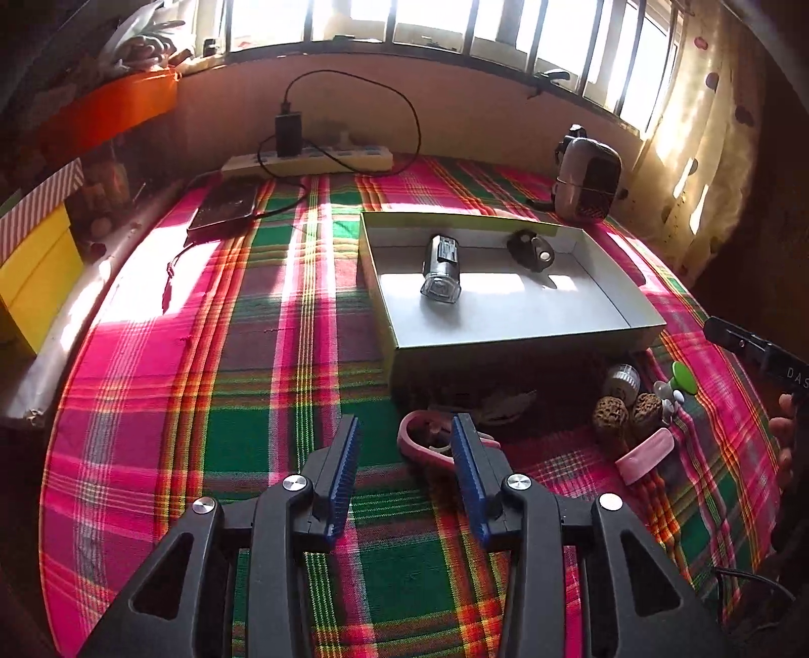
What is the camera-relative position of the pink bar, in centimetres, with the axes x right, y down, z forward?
(14.5, 6.5, 13.6)
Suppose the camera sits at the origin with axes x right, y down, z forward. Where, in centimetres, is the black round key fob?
(11.7, -8.6, 26.2)
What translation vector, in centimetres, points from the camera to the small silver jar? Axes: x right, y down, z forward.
(14.4, 2.2, 16.9)
